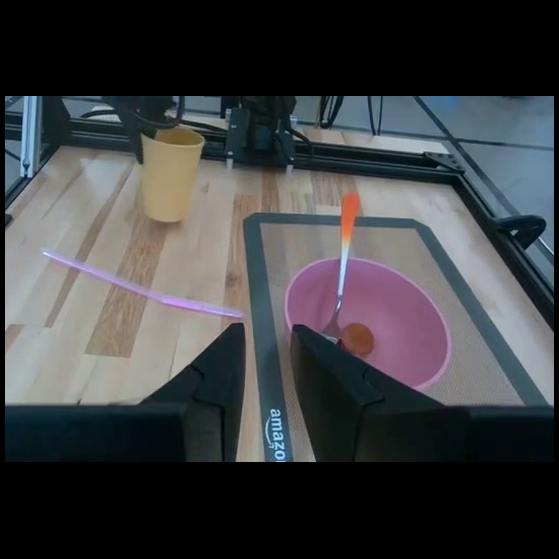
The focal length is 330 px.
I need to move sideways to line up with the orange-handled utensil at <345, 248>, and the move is 4.0 in right.
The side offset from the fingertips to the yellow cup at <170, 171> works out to 3.7 in left.
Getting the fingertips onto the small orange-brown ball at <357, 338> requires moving 4.5 in right, 4.8 in down and 8.2 in forward.
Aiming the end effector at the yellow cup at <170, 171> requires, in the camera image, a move up.
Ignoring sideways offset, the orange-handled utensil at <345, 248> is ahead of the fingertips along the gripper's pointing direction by 9.4 in.
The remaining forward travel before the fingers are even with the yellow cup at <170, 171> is 12.8 in.
